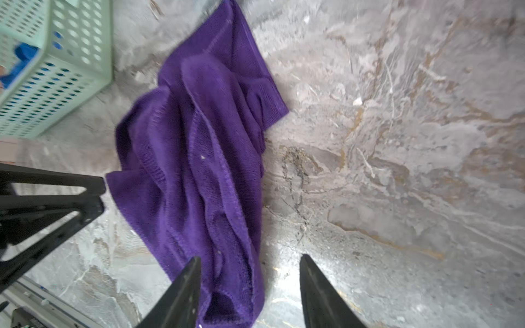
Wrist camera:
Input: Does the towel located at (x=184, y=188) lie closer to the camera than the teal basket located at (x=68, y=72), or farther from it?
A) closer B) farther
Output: A
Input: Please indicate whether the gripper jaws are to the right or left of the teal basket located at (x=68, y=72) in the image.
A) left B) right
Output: B
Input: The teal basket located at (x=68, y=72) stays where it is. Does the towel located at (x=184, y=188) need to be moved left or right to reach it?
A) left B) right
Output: A
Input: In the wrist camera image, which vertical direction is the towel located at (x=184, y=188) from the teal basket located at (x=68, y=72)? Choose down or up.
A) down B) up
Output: A
